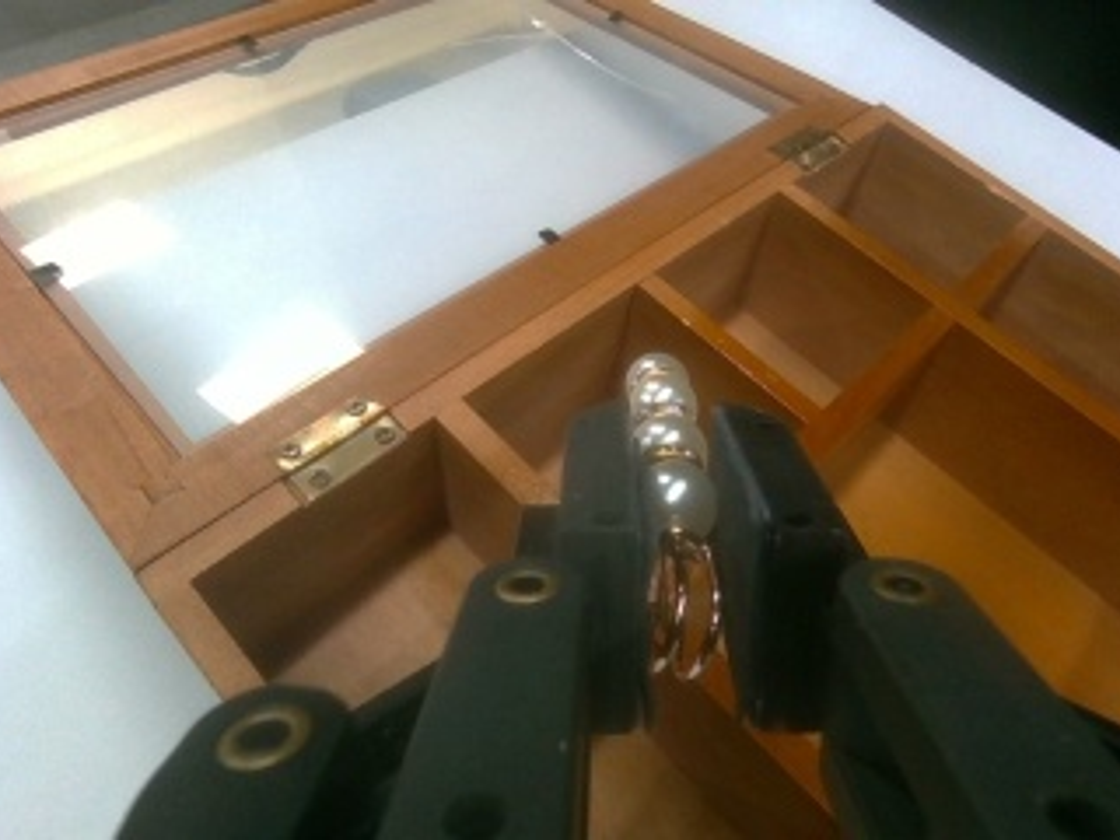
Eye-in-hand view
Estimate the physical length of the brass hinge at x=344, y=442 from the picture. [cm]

2.4 cm.

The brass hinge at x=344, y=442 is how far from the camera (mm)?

158 mm.

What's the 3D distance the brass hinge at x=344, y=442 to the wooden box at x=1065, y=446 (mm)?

185 mm.

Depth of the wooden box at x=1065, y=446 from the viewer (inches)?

8.0 in.

